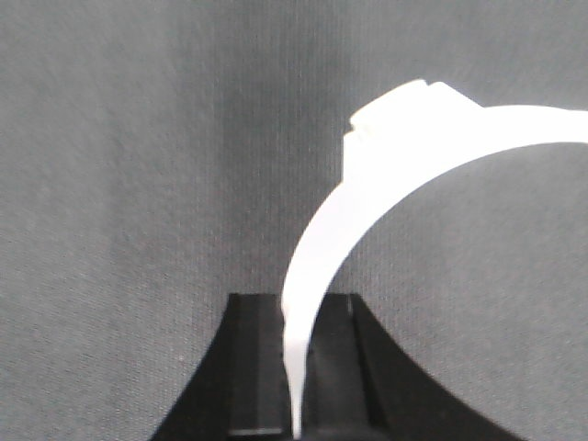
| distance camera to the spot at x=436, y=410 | 7 cm. |
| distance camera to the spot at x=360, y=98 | 23 cm. |
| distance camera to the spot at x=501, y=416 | 23 cm. |
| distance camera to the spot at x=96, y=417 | 22 cm. |
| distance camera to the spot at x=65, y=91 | 23 cm. |
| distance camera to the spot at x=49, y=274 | 22 cm. |
